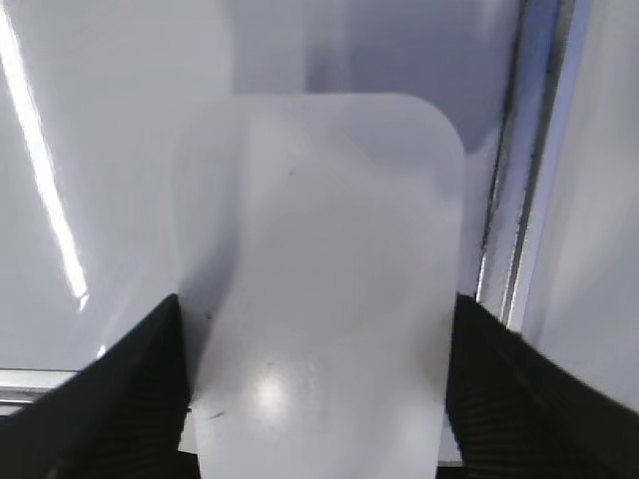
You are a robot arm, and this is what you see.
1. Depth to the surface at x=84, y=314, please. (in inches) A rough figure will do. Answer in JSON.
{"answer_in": 8}
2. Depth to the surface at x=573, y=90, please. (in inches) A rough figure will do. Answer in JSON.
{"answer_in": 6}
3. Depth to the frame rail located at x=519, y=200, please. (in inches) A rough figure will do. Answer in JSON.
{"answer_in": 7}
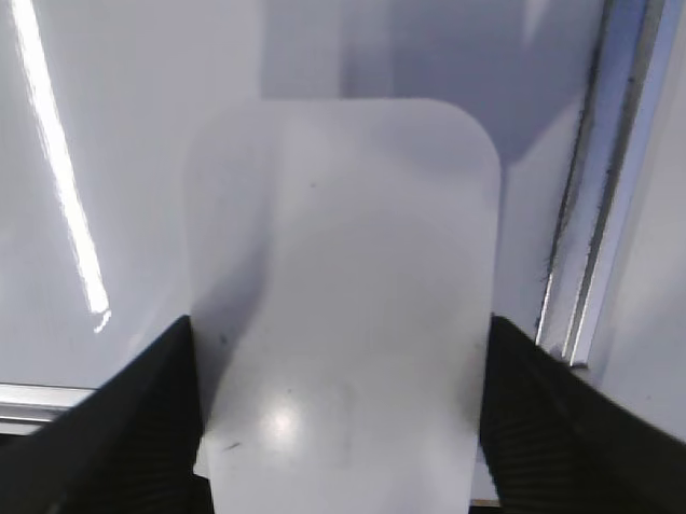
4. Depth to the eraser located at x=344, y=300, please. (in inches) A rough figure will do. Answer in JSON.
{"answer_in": 4}
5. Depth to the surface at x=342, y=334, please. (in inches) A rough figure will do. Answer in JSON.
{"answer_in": 4}
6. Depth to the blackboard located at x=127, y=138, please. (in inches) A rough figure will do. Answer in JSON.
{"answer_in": 7}
